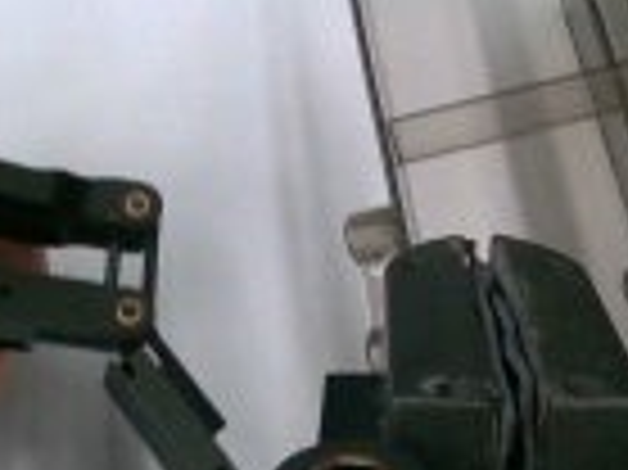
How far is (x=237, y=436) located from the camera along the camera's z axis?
278mm

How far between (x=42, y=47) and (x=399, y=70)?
0.127 meters

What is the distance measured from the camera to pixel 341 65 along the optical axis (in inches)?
12.82

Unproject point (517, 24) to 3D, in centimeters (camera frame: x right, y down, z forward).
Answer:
(6.7, -6.9, 32.1)

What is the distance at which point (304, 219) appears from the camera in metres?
0.304

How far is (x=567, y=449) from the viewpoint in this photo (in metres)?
0.074

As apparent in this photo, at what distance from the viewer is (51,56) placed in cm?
34.9

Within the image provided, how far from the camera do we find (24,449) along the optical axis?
289 millimetres

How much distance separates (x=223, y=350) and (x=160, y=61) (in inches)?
4.26

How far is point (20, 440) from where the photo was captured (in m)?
0.290

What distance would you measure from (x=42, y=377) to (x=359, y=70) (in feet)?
0.454

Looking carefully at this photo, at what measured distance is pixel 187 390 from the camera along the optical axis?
0.666 ft

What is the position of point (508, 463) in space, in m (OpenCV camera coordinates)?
(0.016, 0.018, 0.079)

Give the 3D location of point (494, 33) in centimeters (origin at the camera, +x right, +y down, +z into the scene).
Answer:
(6.0, -6.6, 32.1)

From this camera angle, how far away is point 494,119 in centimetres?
20.9

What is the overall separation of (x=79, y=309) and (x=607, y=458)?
0.143 m

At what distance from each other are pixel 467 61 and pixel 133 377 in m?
0.170
